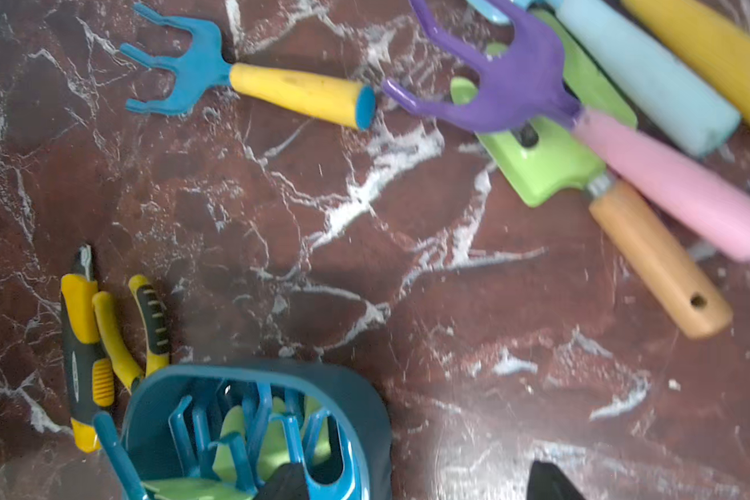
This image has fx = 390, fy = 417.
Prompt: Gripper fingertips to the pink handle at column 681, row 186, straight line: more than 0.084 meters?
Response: yes

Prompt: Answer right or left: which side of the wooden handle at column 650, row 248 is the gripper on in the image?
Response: left

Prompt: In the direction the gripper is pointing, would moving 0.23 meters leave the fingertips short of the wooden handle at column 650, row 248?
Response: no

